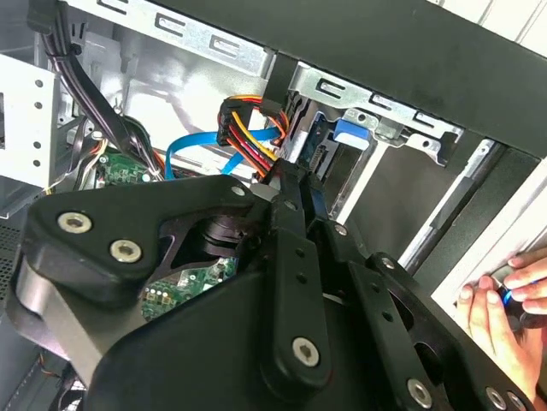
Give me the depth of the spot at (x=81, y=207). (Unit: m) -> Approximately 0.076 meters.
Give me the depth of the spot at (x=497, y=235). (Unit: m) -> Approximately 0.390 meters.
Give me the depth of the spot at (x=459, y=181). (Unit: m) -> Approximately 0.167 meters.
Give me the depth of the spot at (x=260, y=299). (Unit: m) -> Approximately 0.082 meters.
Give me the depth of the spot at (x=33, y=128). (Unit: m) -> Approximately 0.158 meters.
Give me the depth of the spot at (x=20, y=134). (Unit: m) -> Approximately 0.160 meters.
